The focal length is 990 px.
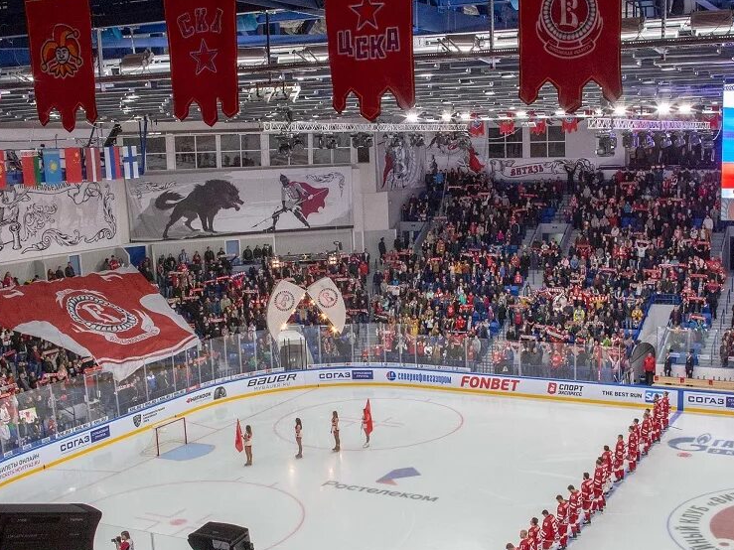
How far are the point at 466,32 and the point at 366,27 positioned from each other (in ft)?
14.4

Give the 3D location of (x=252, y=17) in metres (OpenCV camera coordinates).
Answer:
(-1.77, -4.03, 16.05)

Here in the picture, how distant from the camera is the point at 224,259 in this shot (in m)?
36.7

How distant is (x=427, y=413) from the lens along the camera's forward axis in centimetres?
2753

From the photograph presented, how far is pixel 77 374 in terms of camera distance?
27.1 meters

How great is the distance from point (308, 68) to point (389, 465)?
12.1 metres

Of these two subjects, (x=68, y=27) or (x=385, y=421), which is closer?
(x=68, y=27)

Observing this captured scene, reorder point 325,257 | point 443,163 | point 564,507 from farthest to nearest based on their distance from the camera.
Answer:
point 443,163, point 325,257, point 564,507

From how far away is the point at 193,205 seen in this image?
36.3m

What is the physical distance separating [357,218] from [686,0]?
2613cm

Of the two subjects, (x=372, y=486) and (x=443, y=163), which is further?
(x=443, y=163)

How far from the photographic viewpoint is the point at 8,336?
91.6 ft

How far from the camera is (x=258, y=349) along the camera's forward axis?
101 feet

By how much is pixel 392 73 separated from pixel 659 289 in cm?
2598

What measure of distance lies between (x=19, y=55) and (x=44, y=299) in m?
13.7

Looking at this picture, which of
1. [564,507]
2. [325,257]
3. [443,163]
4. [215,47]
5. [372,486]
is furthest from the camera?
[443,163]

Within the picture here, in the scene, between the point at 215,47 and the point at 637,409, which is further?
the point at 637,409

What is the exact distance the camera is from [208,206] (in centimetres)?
3662

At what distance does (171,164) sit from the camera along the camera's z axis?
36.4m

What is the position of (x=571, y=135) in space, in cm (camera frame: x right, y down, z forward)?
(889, -603, 4291)

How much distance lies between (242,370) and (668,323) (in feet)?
43.1

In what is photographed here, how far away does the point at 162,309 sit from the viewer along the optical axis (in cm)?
3065

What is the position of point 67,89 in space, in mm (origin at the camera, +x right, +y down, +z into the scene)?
(-2671, -1649, 9264)
